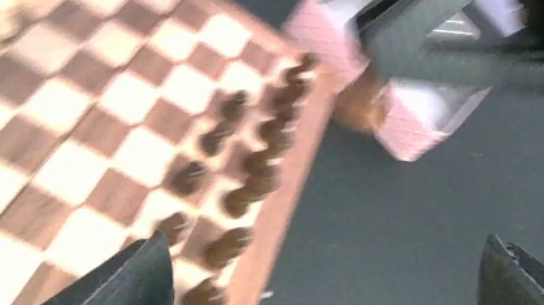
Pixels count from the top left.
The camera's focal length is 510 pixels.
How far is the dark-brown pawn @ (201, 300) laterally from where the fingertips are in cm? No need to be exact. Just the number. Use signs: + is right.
-6
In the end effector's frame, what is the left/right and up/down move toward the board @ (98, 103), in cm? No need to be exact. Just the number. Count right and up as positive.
[-14, -7]
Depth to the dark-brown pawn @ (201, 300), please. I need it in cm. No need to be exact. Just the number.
25
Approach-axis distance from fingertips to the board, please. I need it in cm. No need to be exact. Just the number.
20
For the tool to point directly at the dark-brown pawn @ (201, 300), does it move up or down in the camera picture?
down
